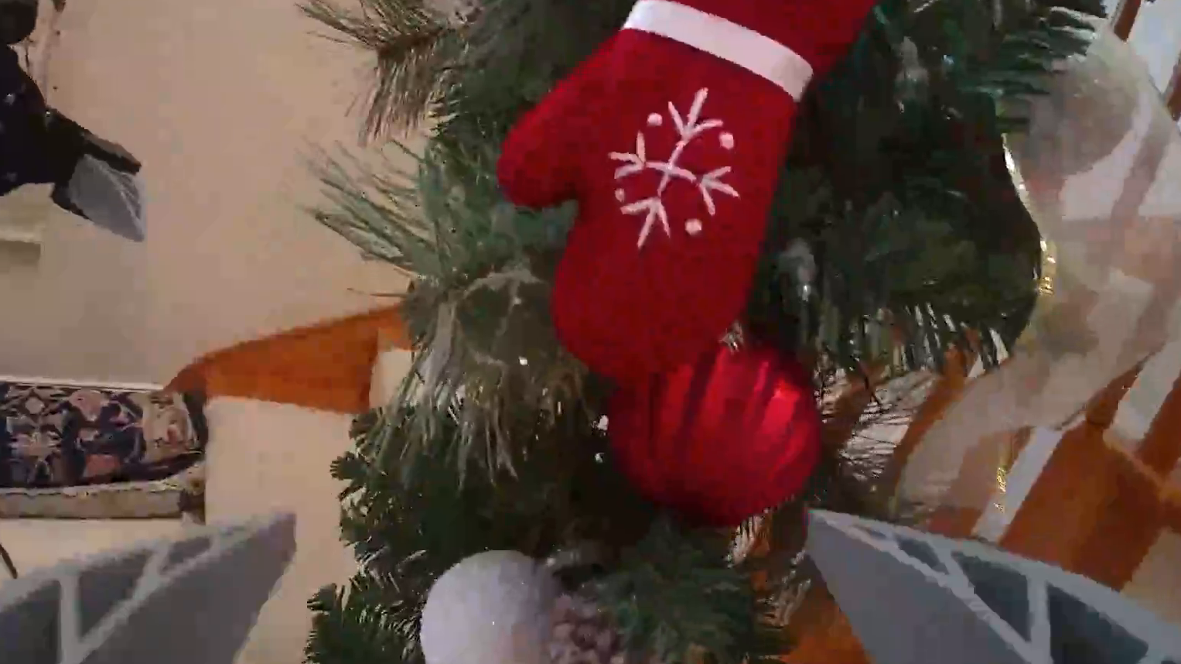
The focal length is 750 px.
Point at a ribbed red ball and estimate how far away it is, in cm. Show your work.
Position in the image: (715, 434)
Edges: (627, 476), (816, 399)
Size in the image = √((816 - 627)² + (476 - 399)²) = 204 px
Real size ≈ 7.0 cm
Depth = focal length × real size / size in the image = 750 × 7.0 / 204 = 25.7 cm
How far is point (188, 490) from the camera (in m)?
1.504
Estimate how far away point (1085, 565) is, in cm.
75.8
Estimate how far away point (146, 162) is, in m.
1.445
